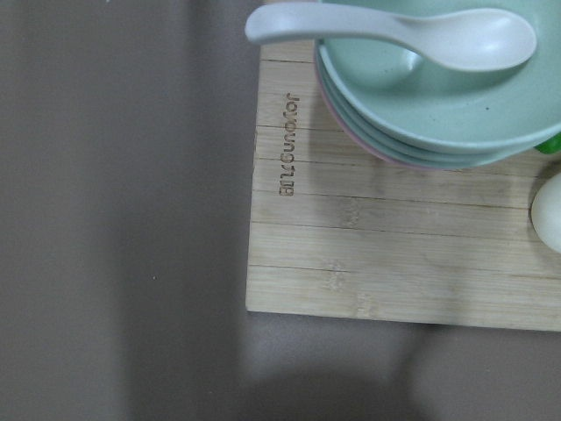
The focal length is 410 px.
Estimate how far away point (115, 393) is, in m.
0.307
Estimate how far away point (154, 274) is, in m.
0.301
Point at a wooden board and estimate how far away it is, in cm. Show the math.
Pixel: (351, 253)
Edge pixels: (253, 175), (533, 194)
Span in pixels = sqrt((533 - 253)**2 + (194 - 175)**2) = 281 px
Real span ~ 19.5 cm
Distance from the camera = focal length * real span / span in pixels = 410 * 19.5 / 281 = 28.5 cm
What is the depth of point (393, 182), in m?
0.282
